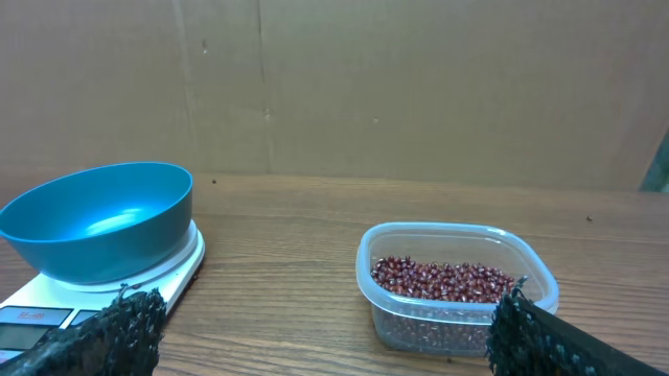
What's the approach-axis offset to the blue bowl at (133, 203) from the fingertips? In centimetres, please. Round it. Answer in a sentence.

The fingertips would come level with the blue bowl at (133, 203) after a forward move of 30 centimetres.

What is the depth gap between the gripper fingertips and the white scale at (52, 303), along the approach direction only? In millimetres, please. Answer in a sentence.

The along-axis distance from the fingertips to the white scale at (52, 303) works out to 166 millimetres.

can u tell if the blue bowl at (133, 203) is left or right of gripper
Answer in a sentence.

With the gripper as reference, the blue bowl at (133, 203) sits to the left.

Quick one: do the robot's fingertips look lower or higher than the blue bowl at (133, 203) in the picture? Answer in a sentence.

In the picture, the robot's fingertips appear lower than the blue bowl at (133, 203).

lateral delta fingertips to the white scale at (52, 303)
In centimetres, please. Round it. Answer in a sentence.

The TCP must translate sideways to align with the white scale at (52, 303), by 26 centimetres to the left.

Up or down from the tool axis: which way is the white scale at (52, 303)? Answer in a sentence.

To aim directly at the white scale at (52, 303), the end effector must shift, in its own frame, down.

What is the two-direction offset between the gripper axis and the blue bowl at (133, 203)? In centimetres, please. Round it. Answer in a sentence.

In the gripper's frame, pointing the fingers straight at the blue bowl at (133, 203) calls for a shift of 25 centimetres to the left and 12 centimetres down.

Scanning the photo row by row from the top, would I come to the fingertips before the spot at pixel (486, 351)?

Yes.

